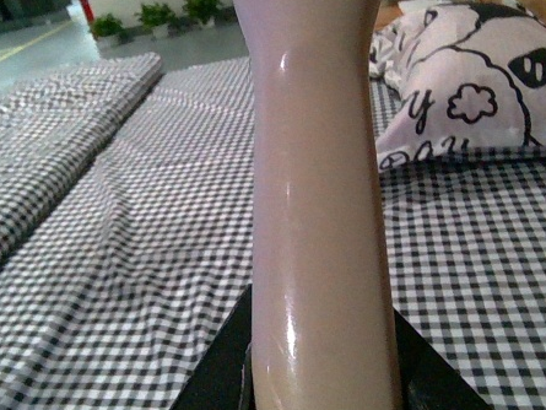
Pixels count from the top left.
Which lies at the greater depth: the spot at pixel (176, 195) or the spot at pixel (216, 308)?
spot at pixel (176, 195)
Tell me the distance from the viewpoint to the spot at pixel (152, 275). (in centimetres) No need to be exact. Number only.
73
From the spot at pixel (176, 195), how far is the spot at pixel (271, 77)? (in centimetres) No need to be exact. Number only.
85
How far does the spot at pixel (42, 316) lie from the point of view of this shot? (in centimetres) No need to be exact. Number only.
70
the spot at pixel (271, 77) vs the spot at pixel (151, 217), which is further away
spot at pixel (151, 217)
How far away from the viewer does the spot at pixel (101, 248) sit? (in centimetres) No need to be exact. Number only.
81
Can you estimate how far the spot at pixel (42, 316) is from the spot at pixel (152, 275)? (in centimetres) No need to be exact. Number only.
16
